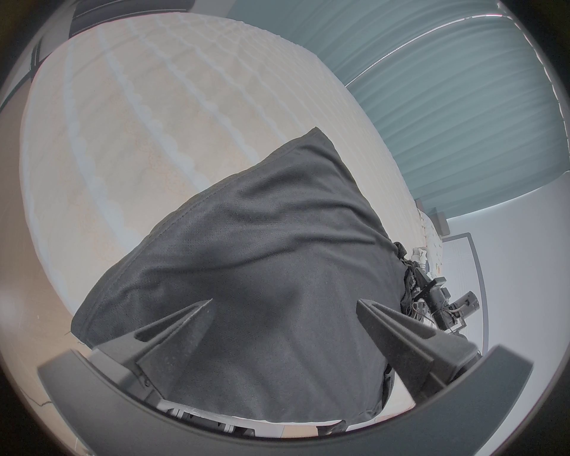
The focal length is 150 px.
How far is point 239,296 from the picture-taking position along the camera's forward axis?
120mm

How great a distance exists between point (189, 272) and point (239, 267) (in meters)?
0.04

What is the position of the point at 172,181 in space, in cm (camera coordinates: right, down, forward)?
(-9.7, -4.0, 11.2)

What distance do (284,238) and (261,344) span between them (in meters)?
0.11

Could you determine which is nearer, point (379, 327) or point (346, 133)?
point (379, 327)

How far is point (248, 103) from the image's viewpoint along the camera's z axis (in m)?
0.19

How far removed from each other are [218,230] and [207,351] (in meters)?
0.10

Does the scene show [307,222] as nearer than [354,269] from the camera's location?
Yes

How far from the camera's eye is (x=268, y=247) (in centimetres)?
14.5

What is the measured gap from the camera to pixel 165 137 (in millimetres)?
113

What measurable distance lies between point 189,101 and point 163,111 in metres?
0.04

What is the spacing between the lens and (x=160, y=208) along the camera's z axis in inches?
4.05

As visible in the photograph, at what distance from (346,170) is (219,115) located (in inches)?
9.40

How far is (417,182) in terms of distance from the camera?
3.965ft

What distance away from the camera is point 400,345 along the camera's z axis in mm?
42

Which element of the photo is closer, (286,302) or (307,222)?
(286,302)

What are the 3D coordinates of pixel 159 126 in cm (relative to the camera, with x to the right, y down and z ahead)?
(-12.6, -10.3, 11.0)

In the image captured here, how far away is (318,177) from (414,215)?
1.08 m

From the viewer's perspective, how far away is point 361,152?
43.1cm

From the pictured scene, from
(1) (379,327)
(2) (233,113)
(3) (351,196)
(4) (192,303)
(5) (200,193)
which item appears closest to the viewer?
(1) (379,327)

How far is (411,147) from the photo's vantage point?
1045 millimetres

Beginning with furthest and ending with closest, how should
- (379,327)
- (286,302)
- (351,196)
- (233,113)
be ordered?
(351,196) → (233,113) → (286,302) → (379,327)

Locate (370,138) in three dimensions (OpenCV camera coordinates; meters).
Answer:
(0.418, -0.434, 0.621)
